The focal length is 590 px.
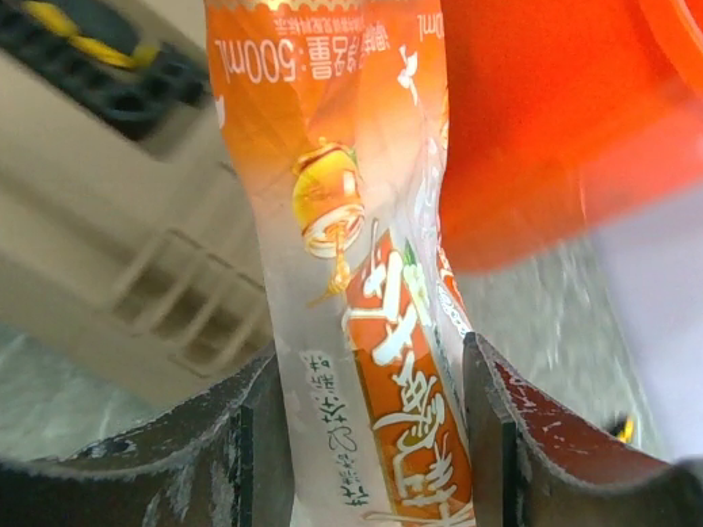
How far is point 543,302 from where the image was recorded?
0.773 metres

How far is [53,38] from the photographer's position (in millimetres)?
280

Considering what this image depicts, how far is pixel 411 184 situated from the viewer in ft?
0.377

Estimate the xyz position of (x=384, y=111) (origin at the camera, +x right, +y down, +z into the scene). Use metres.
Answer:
(0.006, -0.028, 0.108)

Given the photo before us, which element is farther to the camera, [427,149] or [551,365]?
[551,365]

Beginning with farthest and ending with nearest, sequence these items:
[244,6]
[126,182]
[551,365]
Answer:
[551,365], [126,182], [244,6]

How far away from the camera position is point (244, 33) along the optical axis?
9.4 cm

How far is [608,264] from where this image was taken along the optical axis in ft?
3.054

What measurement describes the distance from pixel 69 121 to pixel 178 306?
9.3 centimetres

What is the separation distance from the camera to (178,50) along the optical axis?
12.51 inches

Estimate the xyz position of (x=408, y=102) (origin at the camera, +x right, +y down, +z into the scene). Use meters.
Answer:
(0.011, -0.031, 0.112)

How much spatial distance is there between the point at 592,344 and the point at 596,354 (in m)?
0.015

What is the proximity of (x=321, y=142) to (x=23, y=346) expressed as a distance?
0.398 metres

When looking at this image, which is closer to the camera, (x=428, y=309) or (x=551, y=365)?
(x=428, y=309)

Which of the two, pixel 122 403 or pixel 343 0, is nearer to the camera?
pixel 343 0

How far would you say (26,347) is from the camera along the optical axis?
42.4 cm

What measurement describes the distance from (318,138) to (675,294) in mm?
893

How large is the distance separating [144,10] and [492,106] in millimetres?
261

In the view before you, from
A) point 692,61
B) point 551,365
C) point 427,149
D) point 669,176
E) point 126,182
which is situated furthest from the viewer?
point 551,365

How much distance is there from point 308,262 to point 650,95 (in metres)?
0.341

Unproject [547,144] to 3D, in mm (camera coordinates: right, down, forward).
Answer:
(147, -89, 426)

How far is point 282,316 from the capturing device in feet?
0.368

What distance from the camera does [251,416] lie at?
0.104 metres
